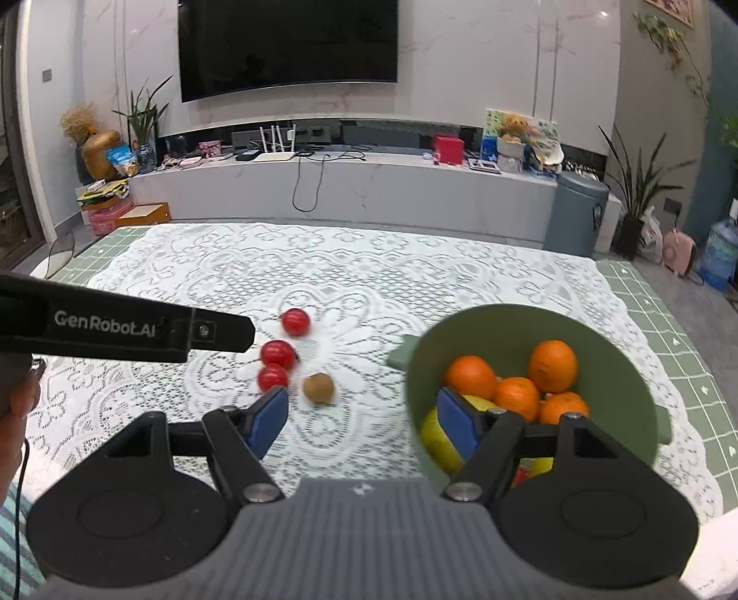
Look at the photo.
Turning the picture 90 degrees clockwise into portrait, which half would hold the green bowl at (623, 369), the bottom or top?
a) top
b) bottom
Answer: b)
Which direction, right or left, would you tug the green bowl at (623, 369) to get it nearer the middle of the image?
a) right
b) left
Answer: b)
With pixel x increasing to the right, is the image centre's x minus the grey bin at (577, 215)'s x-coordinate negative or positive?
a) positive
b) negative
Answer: b)
